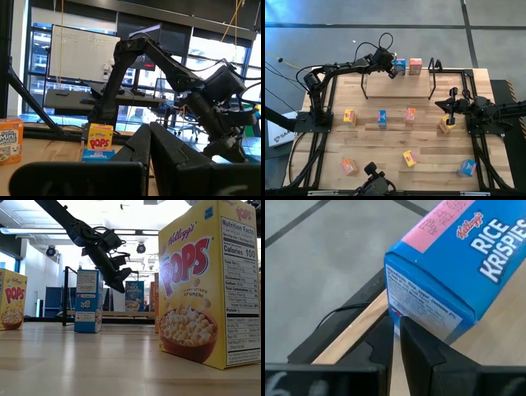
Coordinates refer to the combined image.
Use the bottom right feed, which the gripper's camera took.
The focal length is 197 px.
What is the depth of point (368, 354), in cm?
6.3
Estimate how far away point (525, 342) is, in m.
0.169
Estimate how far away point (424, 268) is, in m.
0.066
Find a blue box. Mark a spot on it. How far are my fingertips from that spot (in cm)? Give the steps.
Where the fingertips would meet: pixel (398, 326), depth ≈ 11.0 cm
Blue box: pixel (458, 266), depth ≈ 6.6 cm
Forward = object depth - fingertip depth = 6.6 - 11.0 = -4.4 cm
Right of the fingertips ≈ 1.6 cm
Down from the fingertips ≈ -2.8 cm
Distance = sqrt(forward^2 + right^2 + down^2) = sqrt((-4.4)^2 + 1.6^2 + (-2.8)^2) = 5.5 cm
